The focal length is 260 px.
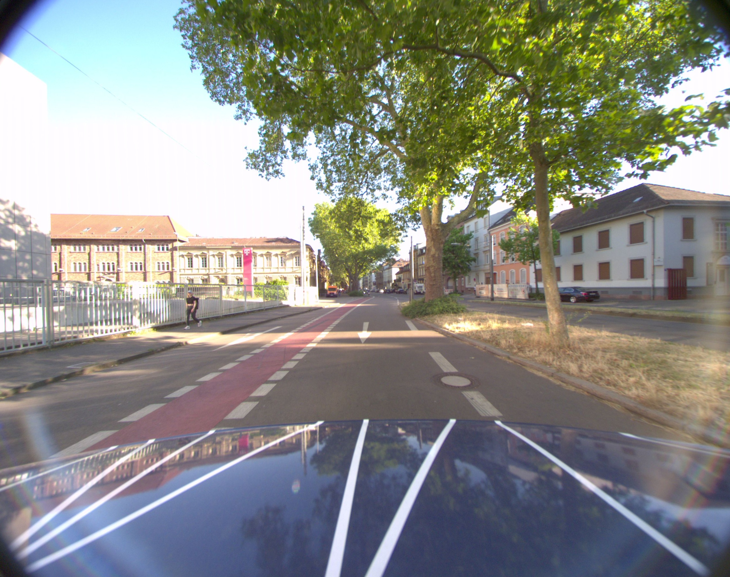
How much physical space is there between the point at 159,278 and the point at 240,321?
45764 mm

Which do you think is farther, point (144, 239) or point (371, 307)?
point (144, 239)

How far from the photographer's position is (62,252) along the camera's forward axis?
4569 centimetres

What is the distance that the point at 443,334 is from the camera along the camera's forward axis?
27.7ft

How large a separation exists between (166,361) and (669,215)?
35.1m

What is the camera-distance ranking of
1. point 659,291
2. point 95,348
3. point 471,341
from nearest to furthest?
point 471,341 → point 95,348 → point 659,291

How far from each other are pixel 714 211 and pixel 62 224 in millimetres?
91008

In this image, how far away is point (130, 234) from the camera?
4706cm

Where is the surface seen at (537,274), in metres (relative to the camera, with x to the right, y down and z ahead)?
(19.70, -1.89, 29.51)

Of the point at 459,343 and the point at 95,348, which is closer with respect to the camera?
the point at 459,343

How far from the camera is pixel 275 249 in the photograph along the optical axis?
49495 mm

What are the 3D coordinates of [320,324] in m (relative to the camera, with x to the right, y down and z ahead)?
(-2.36, 1.68, 13.06)

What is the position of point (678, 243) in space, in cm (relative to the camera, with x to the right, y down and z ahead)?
(2631, -405, 2165)

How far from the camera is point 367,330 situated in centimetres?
1056

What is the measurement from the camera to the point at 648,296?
22512mm

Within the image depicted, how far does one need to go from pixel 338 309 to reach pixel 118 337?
15581 mm

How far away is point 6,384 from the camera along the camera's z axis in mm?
5016

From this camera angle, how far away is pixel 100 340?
8390mm

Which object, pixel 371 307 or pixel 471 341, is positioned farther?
pixel 371 307

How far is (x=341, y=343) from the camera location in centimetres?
819

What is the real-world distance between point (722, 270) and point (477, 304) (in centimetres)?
2119

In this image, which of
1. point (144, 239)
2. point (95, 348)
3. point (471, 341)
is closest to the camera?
point (471, 341)

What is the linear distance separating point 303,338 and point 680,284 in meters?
31.5
